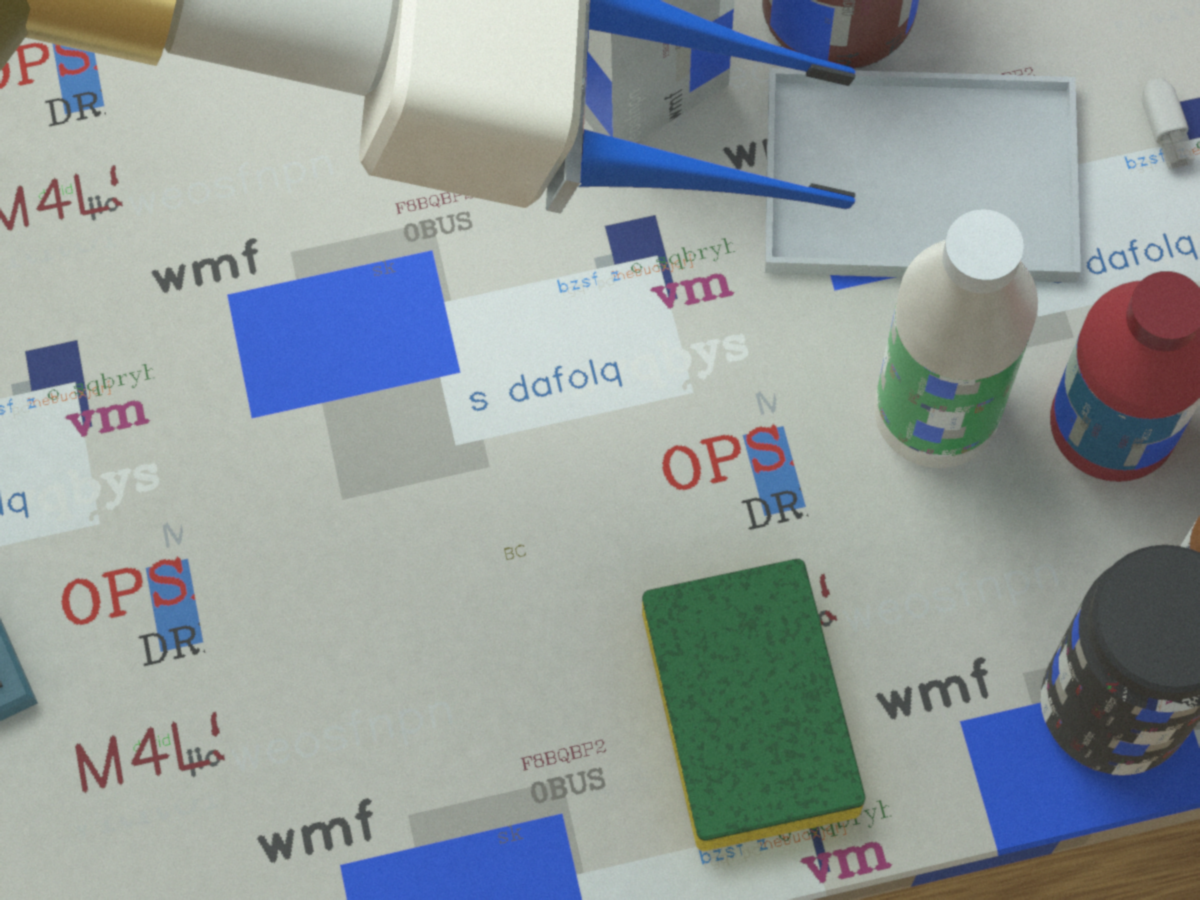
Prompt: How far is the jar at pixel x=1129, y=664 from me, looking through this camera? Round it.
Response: around 0.99 metres

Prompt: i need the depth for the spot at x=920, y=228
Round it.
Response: around 1.19 metres

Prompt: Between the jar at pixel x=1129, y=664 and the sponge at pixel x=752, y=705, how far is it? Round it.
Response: around 0.17 metres

